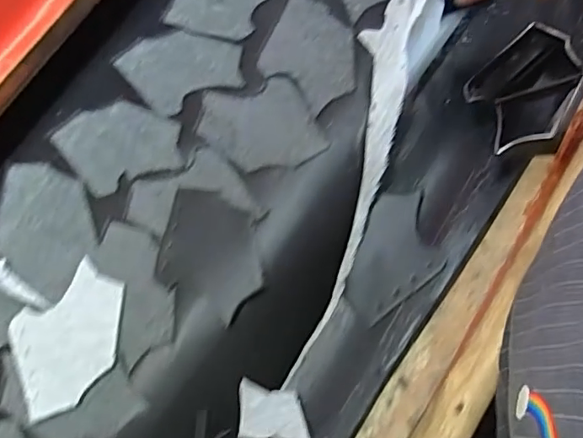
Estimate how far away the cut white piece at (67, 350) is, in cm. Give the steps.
Edge pixels: (87, 255), (32, 424)
True size ≈ 16.4 cm
Apparent size = √((87 - 32)² + (424 - 255)²) = 178 px
Focal length ≈ 550 px
Distance = focal length · true size / apparent size = 550 · 16.4 / 178 = 50.7 cm
